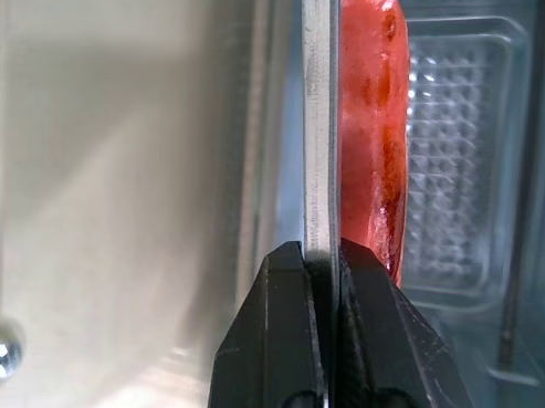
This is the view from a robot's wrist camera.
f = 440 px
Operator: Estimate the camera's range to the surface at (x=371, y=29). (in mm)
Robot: 96 mm
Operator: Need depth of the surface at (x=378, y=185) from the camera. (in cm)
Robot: 9.9 cm
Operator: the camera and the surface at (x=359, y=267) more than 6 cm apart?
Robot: yes
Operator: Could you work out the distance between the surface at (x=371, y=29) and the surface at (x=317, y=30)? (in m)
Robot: 0.023 m
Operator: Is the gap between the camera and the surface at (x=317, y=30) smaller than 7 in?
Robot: yes
